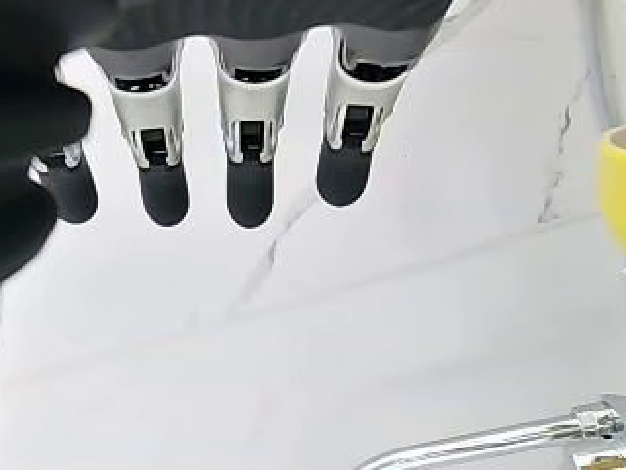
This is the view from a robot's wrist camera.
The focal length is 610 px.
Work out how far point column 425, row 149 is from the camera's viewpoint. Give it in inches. 19.7 in.
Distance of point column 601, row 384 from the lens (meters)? 0.516 m.
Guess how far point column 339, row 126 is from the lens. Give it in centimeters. 17.2 cm.
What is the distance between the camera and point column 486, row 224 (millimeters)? 506 mm.
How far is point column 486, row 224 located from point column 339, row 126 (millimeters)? 358 mm.
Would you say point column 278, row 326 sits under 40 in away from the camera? Yep.
